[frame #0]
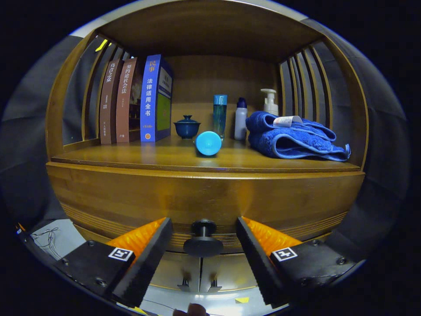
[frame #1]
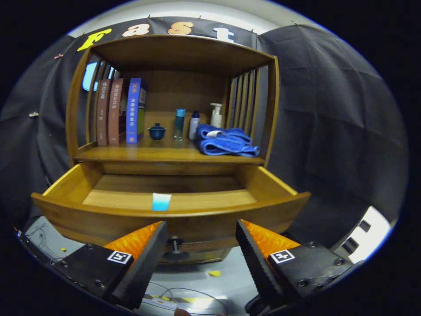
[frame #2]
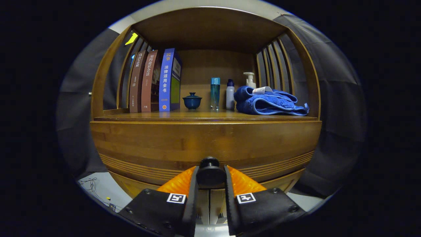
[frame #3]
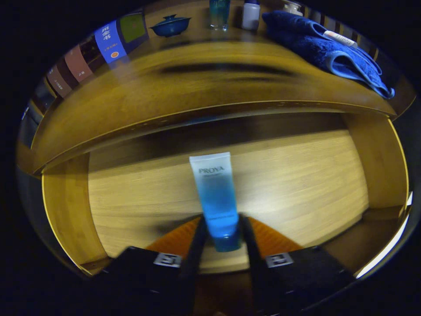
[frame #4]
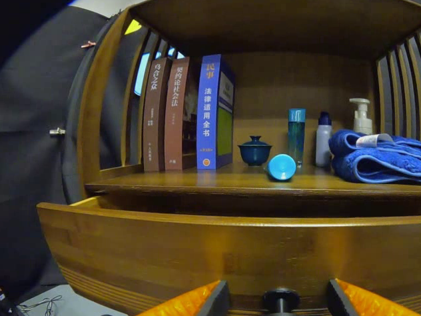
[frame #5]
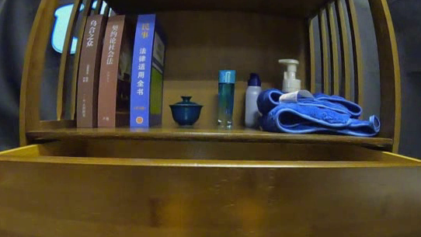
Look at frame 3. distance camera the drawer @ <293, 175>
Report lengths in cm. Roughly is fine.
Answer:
Estimated at 16 cm.
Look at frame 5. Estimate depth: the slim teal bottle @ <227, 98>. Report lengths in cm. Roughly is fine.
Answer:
The slim teal bottle @ <227, 98> sits about 56 cm away.
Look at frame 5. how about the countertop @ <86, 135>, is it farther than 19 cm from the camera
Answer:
Yep
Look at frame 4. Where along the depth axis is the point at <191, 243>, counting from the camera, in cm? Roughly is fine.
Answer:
Depth: 14 cm.
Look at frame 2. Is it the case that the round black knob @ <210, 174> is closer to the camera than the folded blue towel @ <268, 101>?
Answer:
Yep
